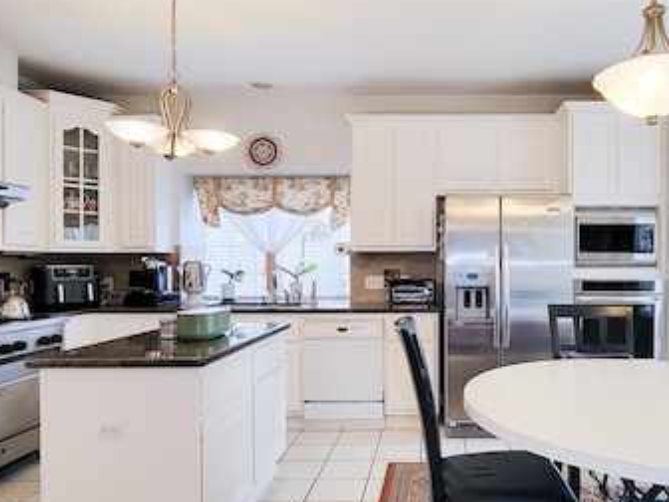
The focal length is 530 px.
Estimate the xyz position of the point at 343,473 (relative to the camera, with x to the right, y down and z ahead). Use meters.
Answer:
(0.07, 1.29, 2.98)

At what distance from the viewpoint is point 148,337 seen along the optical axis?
2.63 meters

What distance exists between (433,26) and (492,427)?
2618 millimetres

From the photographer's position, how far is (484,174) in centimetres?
398

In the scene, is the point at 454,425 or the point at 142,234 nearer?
the point at 454,425

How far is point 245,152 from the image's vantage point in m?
4.63

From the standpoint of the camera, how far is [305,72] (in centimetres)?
411

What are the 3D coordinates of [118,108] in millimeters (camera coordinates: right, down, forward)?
(-1552, -1036, 4486)

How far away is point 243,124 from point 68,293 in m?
1.84

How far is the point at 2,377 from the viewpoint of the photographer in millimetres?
3209

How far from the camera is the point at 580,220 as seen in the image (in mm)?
3627

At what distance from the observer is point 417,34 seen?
11.0ft

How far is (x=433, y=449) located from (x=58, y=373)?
4.57ft

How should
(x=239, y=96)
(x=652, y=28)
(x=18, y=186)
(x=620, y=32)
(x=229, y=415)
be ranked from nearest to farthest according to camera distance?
(x=652, y=28), (x=229, y=415), (x=620, y=32), (x=18, y=186), (x=239, y=96)

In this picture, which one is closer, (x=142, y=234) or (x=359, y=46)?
(x=359, y=46)

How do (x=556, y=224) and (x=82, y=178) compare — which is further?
(x=82, y=178)

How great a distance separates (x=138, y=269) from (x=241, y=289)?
0.82 m

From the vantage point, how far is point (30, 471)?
3440 millimetres

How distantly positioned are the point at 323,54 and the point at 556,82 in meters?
1.77

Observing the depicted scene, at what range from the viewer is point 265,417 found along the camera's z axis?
9.15 ft

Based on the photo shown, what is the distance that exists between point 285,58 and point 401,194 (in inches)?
47.8

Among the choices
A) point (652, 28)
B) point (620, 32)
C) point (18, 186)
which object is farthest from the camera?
point (18, 186)

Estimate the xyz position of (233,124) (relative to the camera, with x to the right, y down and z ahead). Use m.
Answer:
(-0.76, -1.00, 4.68)
